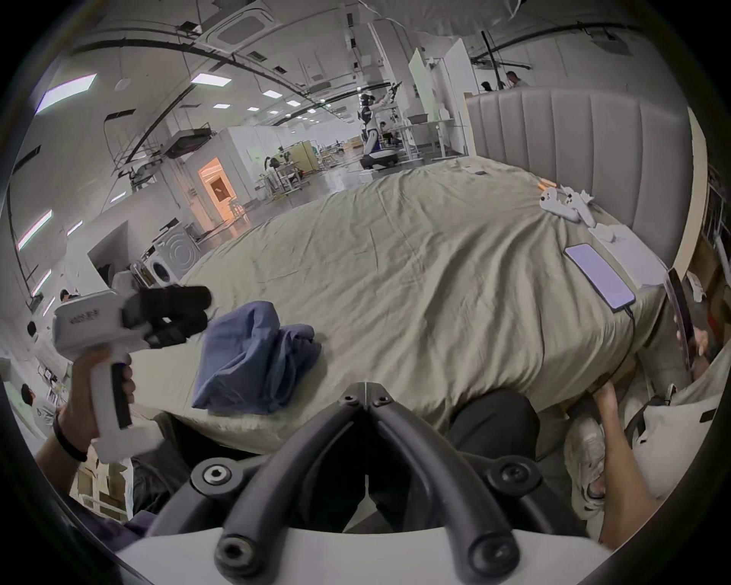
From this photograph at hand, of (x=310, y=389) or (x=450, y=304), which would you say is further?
(x=450, y=304)

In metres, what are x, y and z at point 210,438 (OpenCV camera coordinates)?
(-0.310, 0.292, 0.292)

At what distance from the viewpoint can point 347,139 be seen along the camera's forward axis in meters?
5.896

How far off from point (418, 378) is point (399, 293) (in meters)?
0.157

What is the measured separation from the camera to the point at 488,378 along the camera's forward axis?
0.688 ft

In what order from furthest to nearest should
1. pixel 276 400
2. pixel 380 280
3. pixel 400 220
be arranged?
pixel 400 220
pixel 380 280
pixel 276 400

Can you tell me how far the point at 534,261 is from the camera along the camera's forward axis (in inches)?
12.04

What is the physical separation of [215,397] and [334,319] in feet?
0.778

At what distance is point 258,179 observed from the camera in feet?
19.378

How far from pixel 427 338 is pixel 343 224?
503mm

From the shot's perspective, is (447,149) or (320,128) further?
(320,128)

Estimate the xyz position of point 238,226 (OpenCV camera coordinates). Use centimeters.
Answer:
(-319.7, -167.0, 464.5)

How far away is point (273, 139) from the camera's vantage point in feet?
18.782

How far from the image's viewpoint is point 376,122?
3157mm

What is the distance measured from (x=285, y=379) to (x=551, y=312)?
38.8 centimetres

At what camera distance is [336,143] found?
5920mm

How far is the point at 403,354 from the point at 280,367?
0.546 feet

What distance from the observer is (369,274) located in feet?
1.390

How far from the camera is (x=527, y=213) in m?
0.412

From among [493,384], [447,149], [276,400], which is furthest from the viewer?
[447,149]

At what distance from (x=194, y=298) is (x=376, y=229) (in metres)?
0.470

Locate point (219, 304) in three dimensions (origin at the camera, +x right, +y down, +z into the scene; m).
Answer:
(-0.432, 0.036, 0.545)

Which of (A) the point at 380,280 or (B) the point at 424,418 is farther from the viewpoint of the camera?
(A) the point at 380,280
